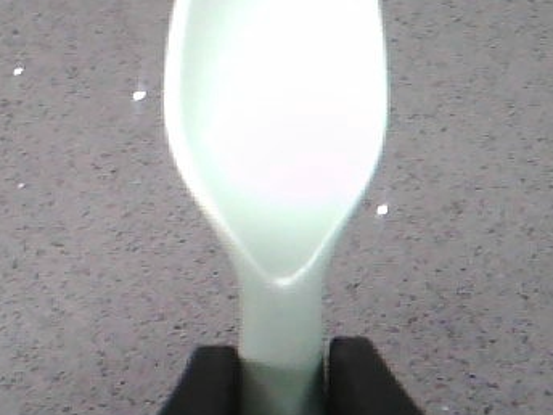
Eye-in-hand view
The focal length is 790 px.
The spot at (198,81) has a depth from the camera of 0.120m.
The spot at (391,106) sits 0.471m from the camera.
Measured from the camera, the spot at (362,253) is 0.430m away.
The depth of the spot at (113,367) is 0.402m.
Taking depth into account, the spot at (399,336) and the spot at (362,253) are 0.049m apart.
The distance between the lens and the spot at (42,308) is 0.415m.
